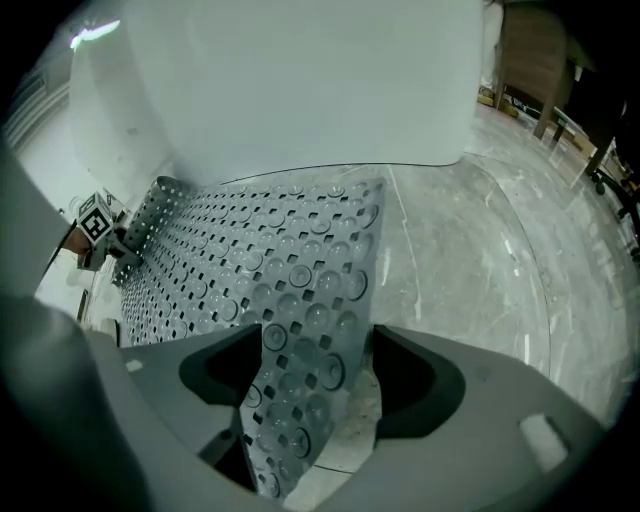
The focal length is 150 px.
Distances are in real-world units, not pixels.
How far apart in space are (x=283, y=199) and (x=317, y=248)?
93 millimetres

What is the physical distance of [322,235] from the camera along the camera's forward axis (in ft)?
0.470

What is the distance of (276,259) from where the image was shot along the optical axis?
0.143m

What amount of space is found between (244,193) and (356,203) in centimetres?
18.3

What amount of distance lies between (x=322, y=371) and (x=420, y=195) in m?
0.191

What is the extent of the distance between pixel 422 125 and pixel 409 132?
0.061 feet

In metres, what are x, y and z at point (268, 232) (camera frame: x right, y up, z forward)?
(-0.056, 0.022, 0.164)

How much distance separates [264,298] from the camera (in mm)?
125

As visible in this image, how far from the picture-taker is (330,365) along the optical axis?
84mm

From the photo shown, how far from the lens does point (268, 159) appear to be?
217 millimetres

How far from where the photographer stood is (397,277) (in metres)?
0.110

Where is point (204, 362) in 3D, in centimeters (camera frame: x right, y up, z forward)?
(-4.1, -4.0, 3.9)

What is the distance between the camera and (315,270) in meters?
0.127

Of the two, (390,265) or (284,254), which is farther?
(284,254)

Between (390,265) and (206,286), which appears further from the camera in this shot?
(206,286)

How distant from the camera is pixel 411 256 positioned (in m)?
0.116

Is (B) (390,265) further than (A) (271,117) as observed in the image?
No

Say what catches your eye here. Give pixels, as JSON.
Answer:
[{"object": "floor", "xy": [470, 250]}]
